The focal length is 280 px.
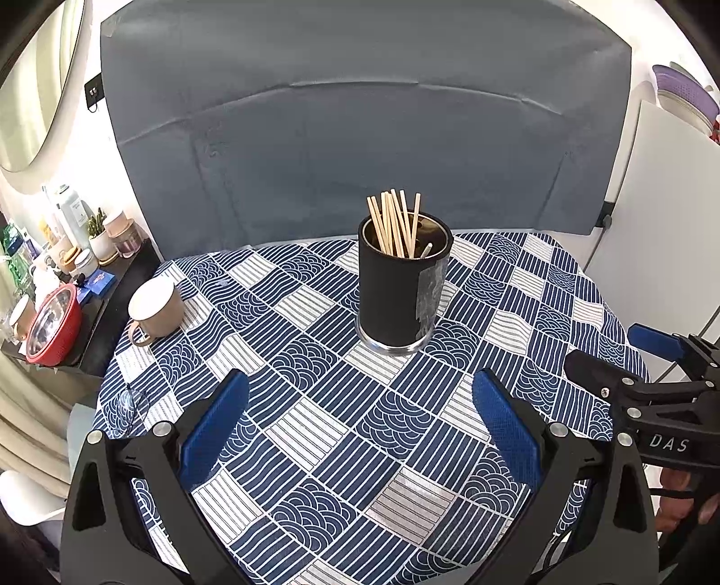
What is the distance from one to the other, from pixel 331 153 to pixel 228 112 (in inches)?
7.86

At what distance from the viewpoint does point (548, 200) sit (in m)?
0.525

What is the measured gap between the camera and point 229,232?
0.524 m

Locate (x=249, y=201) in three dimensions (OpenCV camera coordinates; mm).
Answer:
(-209, -177, 482)

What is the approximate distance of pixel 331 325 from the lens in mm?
414

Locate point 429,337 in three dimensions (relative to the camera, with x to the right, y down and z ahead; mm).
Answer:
(103, 63, 389)

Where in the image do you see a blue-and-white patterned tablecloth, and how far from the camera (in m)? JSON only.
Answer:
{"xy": [315, 405], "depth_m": 0.322}

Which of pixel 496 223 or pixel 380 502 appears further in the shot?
pixel 496 223

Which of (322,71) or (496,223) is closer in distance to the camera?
(322,71)

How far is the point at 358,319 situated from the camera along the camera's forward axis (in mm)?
420

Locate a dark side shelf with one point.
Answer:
(112, 318)

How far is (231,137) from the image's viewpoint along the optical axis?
386 millimetres

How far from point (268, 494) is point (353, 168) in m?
0.510

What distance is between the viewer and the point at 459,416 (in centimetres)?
30.5

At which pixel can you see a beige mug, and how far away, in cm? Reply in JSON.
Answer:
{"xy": [155, 311], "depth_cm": 34.5}

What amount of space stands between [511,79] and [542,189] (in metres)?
0.271

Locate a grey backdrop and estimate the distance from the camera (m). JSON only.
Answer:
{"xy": [360, 144], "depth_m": 0.429}

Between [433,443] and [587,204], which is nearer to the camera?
[433,443]

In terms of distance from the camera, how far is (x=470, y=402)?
1.039ft

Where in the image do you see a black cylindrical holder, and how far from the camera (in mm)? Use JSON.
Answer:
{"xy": [396, 293], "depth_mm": 299}

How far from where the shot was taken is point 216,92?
322 mm

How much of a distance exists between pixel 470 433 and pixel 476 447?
20 mm
